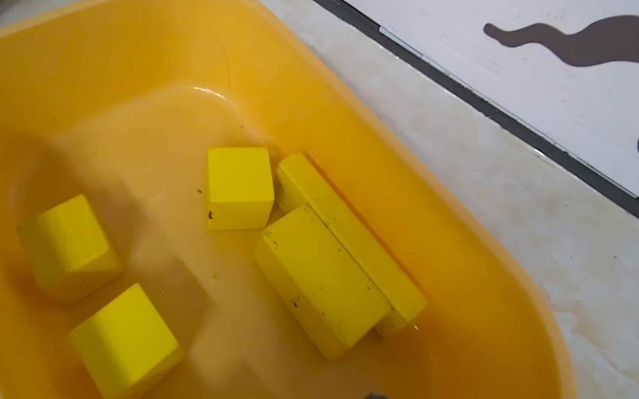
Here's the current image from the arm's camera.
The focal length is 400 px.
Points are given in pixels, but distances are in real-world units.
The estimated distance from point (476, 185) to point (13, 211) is 10.3 in.
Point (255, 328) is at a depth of 7.2 in.
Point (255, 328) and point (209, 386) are 1.2 in apart.
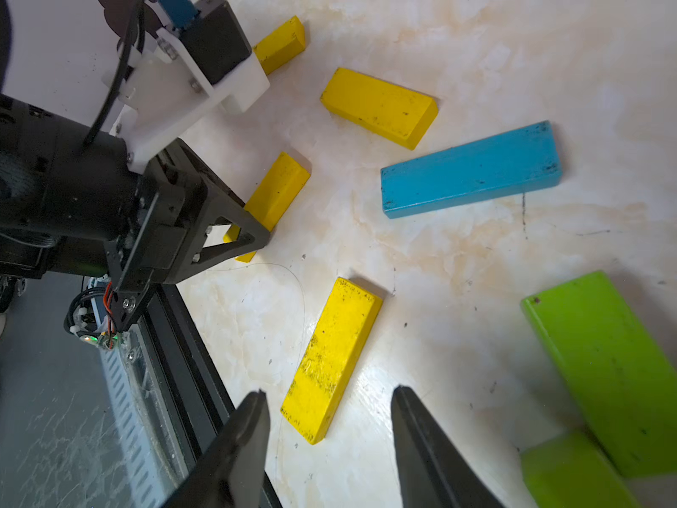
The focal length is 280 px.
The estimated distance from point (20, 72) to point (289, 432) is 25.2 in.
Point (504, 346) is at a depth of 5.9 in.
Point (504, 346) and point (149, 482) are 11.8 in apart.
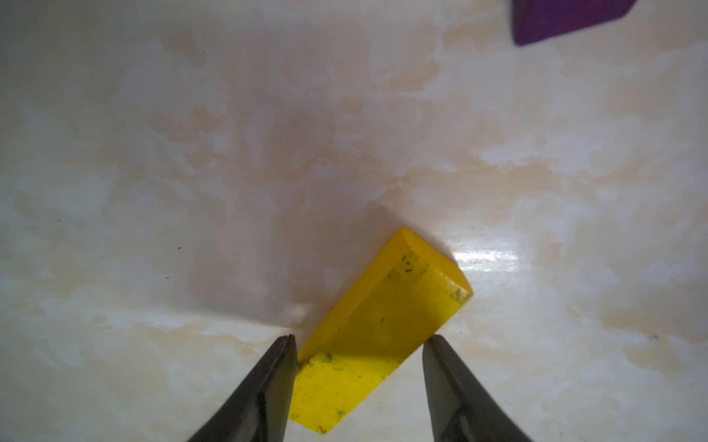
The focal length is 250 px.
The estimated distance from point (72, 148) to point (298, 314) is 3.7 in.
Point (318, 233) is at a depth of 3.5 in.
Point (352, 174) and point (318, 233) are 0.9 in apart.
